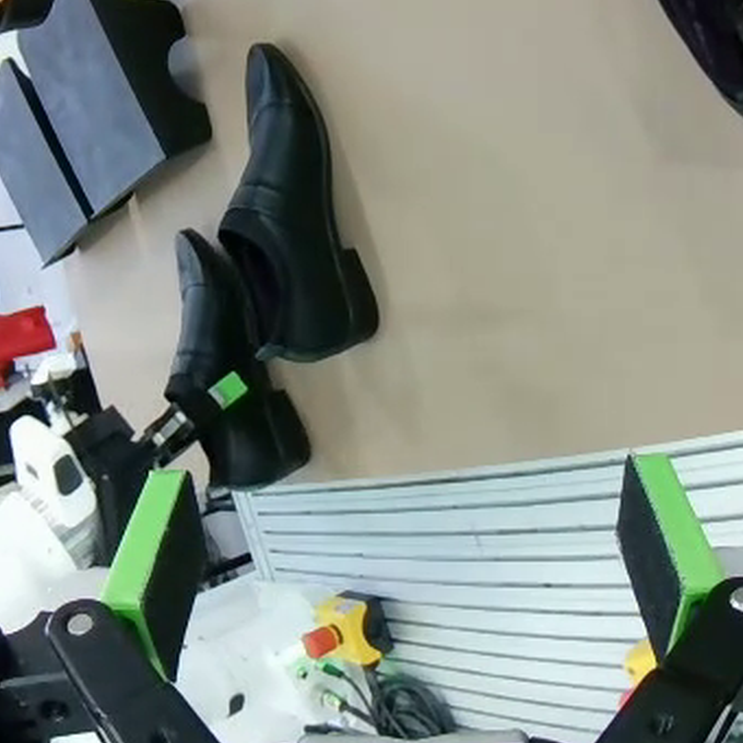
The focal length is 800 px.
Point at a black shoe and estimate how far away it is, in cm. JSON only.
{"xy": [307, 282], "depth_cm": 59.9}
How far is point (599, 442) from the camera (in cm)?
50.5
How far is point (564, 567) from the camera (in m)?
0.720
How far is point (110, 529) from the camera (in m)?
0.590
